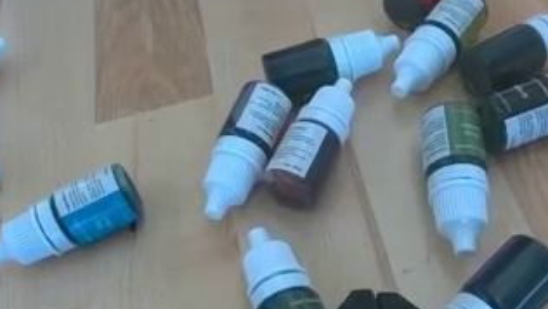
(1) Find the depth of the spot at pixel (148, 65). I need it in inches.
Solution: Approx. 9.2in.
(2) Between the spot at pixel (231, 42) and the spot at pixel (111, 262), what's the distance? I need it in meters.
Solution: Approx. 0.101m.
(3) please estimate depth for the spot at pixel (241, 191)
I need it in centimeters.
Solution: Approx. 17.9cm.
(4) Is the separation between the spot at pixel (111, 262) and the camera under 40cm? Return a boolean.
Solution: True
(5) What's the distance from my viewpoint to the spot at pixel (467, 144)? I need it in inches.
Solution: Approx. 6.4in.
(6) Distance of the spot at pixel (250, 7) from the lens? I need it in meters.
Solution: Approx. 0.245m.
